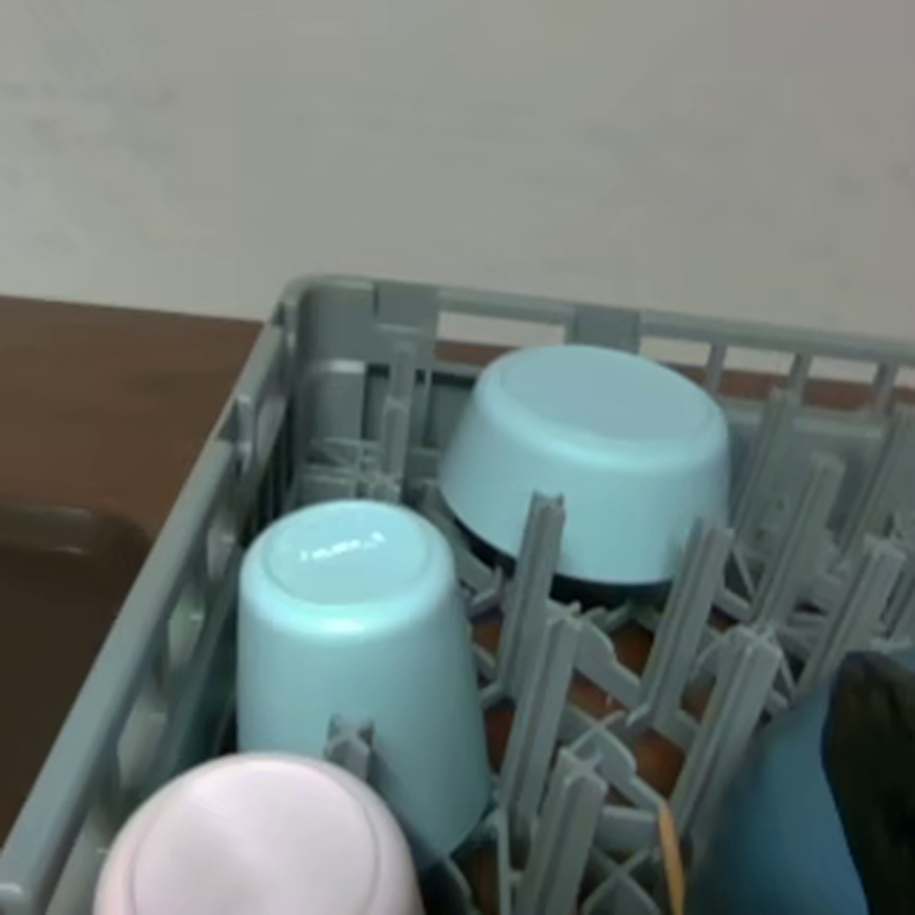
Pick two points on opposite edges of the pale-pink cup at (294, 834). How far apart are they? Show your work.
True size ≈ 5.2 cm
Edge pixels: (120, 834), (402, 834)
Apparent size = 402 − 120 = 282 px
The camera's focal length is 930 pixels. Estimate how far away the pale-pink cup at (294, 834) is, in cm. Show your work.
Distance from the camera = focal length × true size ÷ apparent size = 930 × 5.2 ÷ 282 = 17.1 cm
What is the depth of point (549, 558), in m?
0.304
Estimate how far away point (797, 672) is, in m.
0.360
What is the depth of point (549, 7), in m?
0.531
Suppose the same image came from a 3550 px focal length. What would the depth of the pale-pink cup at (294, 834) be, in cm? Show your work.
Distance from the camera = focal length × true size ÷ apparent size = 3550 × 5.2 ÷ 282 = 65.5 cm
